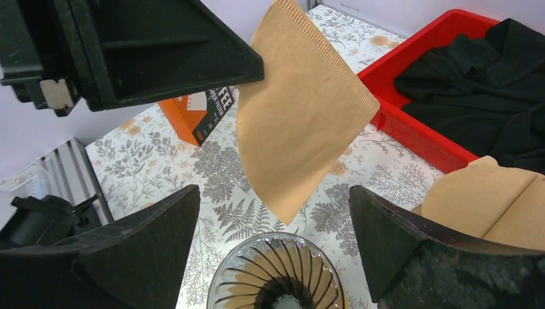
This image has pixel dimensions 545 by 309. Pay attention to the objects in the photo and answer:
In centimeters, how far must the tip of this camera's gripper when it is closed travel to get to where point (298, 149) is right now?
5.0

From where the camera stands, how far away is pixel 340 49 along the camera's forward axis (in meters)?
0.639

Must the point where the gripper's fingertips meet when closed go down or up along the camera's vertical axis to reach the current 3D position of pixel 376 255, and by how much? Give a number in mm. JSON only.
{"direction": "down", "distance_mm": 20}

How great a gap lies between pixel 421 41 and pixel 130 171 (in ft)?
1.980

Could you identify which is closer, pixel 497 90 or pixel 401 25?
pixel 497 90

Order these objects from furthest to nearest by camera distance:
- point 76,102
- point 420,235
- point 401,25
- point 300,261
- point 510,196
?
point 401,25 → point 300,261 → point 510,196 → point 76,102 → point 420,235

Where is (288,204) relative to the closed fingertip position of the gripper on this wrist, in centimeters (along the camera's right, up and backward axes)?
(1.1, -1.7, -6.2)

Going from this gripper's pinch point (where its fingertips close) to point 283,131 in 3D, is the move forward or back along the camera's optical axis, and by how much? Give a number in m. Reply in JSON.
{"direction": "forward", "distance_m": 0.029}

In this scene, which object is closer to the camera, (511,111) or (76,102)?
(76,102)

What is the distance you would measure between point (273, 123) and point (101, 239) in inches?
4.59

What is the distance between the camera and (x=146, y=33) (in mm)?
117

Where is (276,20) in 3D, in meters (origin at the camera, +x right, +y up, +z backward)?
(0.001, 0.074, -0.149)

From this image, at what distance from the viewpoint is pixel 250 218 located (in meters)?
0.438

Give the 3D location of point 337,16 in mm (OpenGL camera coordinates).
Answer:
(162, 370, -724)

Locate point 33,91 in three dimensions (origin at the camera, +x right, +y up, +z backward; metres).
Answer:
(-0.077, 0.021, -0.088)

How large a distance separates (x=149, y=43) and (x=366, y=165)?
400 mm

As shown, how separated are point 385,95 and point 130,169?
51.3 cm

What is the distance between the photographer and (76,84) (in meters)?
0.104

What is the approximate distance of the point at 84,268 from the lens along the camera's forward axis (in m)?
0.061

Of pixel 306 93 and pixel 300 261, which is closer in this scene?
pixel 306 93

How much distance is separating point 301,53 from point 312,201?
0.306 meters

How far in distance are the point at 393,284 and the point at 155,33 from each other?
0.446ft

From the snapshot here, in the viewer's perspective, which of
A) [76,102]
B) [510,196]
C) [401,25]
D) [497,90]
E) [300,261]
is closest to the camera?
[76,102]

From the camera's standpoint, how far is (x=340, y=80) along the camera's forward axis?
6.99 inches

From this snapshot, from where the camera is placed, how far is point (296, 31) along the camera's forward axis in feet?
0.509

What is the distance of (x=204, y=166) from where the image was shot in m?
0.515

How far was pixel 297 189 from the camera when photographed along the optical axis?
20.8cm
